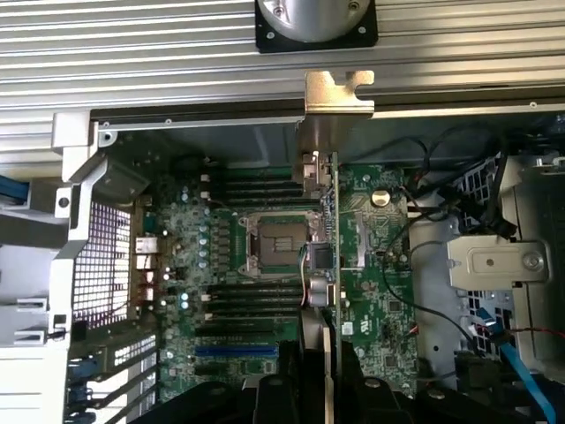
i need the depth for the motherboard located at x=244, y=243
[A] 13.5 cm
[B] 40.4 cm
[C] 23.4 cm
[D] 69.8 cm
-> [B]
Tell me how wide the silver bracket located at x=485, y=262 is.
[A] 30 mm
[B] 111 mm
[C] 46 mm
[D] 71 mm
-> [C]
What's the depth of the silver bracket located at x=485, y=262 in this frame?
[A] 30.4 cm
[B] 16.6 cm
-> [A]
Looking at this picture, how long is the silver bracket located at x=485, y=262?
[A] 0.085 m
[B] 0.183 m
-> [A]
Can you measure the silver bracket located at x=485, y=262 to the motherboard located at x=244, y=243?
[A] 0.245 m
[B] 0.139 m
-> [A]
